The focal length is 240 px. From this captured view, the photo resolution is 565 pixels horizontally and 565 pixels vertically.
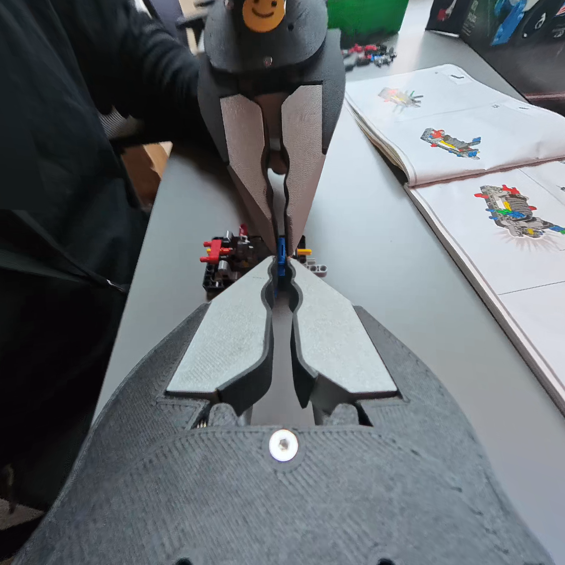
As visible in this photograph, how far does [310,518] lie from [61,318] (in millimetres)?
255

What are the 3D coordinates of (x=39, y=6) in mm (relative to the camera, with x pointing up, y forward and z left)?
(219, 189, 193)

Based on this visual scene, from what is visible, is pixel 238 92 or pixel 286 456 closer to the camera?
pixel 286 456

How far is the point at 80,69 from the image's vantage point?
0.851 feet

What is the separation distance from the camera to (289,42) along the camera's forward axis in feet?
0.454

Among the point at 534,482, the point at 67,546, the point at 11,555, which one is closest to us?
the point at 67,546

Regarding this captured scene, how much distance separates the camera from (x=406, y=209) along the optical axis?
23.6 centimetres

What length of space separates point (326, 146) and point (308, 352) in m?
0.124

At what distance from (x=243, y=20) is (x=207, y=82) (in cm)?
4.0

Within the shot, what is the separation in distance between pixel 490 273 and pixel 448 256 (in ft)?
0.104

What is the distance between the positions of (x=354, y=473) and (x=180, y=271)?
0.212m

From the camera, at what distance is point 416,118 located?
309mm

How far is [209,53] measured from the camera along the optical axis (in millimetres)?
143

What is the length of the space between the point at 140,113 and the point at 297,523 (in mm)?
429

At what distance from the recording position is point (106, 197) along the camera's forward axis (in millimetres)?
255

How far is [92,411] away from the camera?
253 millimetres

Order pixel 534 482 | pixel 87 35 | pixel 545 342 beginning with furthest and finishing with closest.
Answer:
pixel 87 35 > pixel 545 342 > pixel 534 482

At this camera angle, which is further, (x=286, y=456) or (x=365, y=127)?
(x=365, y=127)

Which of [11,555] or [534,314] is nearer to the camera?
[534,314]

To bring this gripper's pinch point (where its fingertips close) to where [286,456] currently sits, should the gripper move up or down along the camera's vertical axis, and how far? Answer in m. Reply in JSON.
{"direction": "down", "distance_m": 0.053}

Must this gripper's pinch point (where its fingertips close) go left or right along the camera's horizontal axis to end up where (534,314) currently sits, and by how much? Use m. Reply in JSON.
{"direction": "right", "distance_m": 0.179}

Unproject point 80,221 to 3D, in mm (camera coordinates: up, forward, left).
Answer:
(58, 224, 191)

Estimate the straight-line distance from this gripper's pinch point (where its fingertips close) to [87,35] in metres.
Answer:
0.320

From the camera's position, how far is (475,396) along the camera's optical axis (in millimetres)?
149

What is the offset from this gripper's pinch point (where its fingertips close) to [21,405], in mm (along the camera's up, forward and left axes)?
(-122, 56, 229)

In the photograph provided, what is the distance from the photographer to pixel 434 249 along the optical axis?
0.208m

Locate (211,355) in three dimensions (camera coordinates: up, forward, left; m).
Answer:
(-0.023, 0.074, 0.022)
